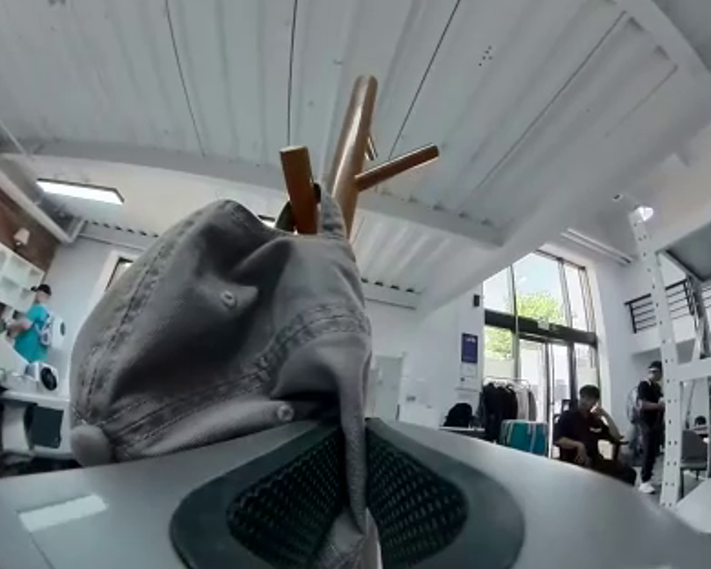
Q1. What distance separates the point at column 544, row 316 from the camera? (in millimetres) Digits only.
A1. 4902

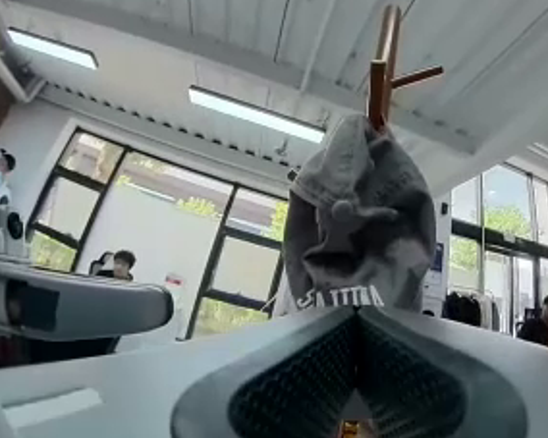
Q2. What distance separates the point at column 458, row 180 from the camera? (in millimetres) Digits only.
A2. 2502

